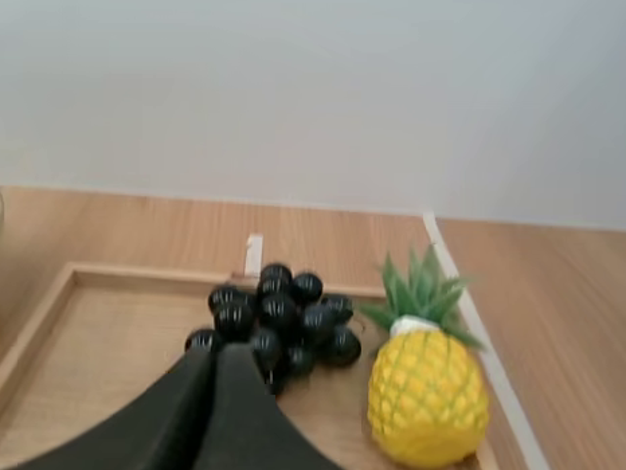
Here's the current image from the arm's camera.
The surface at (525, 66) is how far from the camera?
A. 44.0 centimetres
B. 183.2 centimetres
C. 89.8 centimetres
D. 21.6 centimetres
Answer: A.
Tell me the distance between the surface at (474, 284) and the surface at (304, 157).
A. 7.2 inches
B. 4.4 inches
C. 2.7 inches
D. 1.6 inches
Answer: A.
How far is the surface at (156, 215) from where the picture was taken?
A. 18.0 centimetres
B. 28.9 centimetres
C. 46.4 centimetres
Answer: C.
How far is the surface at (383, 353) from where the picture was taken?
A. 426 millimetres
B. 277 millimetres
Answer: B.
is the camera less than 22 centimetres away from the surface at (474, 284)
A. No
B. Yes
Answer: A.
